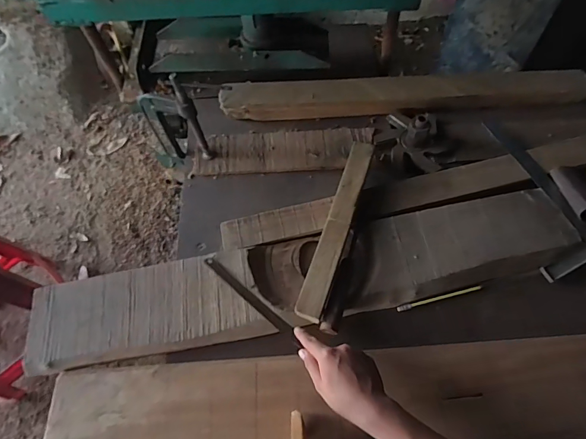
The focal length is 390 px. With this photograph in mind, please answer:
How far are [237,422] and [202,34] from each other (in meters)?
0.731

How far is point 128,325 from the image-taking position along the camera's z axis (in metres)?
0.585

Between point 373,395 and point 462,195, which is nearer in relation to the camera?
point 373,395

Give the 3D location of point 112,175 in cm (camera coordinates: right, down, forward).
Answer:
(-76.6, -18.9, 171.3)

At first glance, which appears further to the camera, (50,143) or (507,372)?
(50,143)

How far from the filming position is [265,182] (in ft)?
2.310

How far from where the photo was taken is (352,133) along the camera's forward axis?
0.726 m

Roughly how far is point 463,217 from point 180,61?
1.974 ft

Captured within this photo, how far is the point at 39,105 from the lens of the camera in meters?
1.831

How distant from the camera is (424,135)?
2.182 ft

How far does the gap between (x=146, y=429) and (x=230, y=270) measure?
236 millimetres

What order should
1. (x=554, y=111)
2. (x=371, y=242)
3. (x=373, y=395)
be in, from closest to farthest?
(x=373, y=395) → (x=371, y=242) → (x=554, y=111)

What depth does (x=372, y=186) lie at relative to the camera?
667 millimetres

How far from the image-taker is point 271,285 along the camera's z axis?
0.606m

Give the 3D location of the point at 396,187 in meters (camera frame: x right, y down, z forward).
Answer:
(0.180, -0.056, 0.660)

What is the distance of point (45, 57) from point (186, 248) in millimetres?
1727

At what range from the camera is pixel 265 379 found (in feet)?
1.778

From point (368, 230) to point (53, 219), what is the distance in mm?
1485

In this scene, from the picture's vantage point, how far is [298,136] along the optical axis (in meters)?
0.737

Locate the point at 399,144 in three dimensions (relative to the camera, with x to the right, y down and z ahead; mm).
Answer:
(198, -139, 703)

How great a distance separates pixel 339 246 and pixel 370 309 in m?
0.105

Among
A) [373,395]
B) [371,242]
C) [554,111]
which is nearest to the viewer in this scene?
[373,395]
